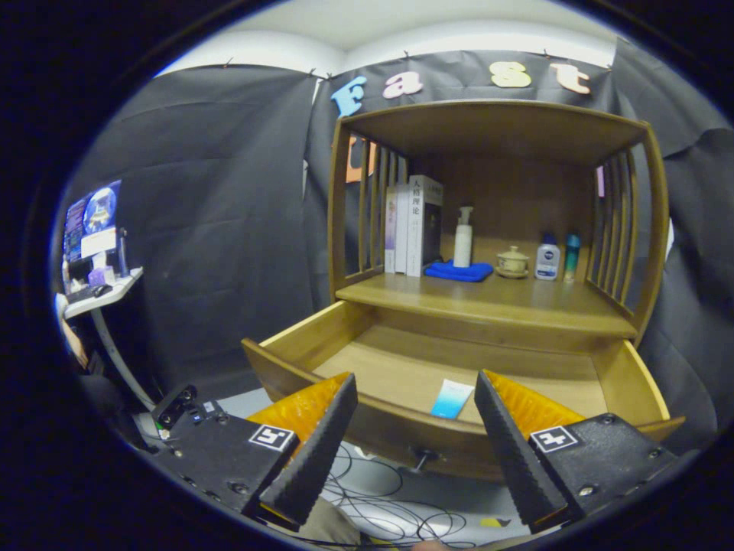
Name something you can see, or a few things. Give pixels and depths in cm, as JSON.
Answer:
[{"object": "small blue packet", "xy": [452, 399], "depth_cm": 29.3}, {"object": "table", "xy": [485, 301], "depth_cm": 38.4}, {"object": "blue cloth", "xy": [459, 271], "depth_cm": 54.0}, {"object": "open drawer", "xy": [391, 433], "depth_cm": 19.1}]

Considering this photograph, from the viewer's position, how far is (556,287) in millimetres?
436

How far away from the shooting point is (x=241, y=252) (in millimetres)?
1070

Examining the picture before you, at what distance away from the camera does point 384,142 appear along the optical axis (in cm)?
51.5

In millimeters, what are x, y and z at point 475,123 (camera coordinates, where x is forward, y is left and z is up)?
(341, -181, 331)

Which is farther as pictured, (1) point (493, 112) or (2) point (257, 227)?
(2) point (257, 227)

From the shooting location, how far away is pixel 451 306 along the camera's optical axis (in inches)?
14.66

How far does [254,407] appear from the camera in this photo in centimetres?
98.4

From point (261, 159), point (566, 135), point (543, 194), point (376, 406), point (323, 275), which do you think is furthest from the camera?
point (323, 275)

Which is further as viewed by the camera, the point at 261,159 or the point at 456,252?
the point at 261,159

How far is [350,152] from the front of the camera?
106.5cm

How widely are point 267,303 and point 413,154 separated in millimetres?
1028

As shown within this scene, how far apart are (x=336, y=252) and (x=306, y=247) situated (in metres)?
0.917

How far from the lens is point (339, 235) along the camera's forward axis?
1.464 feet

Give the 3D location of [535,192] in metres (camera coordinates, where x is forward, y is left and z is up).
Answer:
(0.497, -0.425, 0.258)

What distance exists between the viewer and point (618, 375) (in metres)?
0.176

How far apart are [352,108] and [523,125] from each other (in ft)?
3.769

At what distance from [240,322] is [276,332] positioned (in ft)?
0.716
